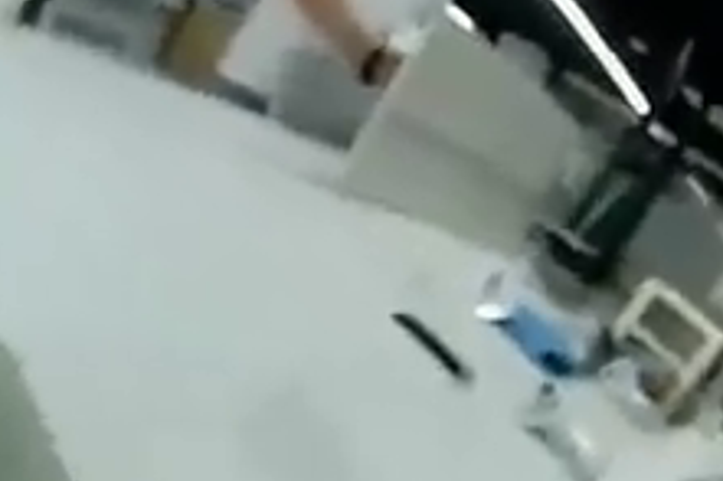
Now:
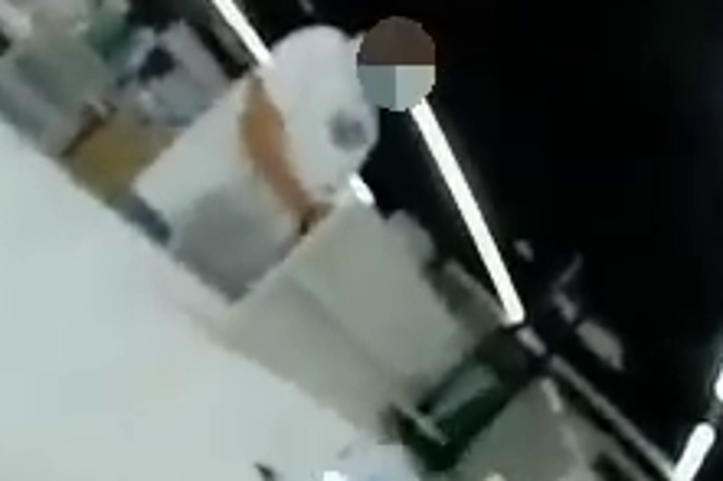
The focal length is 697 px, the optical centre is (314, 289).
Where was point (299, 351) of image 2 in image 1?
[425, 187]
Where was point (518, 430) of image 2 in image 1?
[668, 230]
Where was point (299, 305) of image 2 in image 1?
[415, 141]
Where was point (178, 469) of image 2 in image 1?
[302, 335]
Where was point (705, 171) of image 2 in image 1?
out of view
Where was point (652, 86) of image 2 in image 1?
out of view
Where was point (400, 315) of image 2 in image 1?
[521, 129]
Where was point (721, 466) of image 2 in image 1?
out of view
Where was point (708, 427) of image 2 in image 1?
out of view
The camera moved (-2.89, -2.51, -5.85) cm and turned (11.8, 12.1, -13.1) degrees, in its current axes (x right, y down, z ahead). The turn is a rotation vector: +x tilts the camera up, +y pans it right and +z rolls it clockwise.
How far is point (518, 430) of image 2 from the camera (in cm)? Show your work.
Same point in image 1: (668, 230)
Lens distortion: too large to triangulate
Depth ≈ 536.4 cm
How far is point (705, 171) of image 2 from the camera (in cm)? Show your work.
Same point in image 1: out of view, so can't triangulate
Depth ≈ 333.8 cm
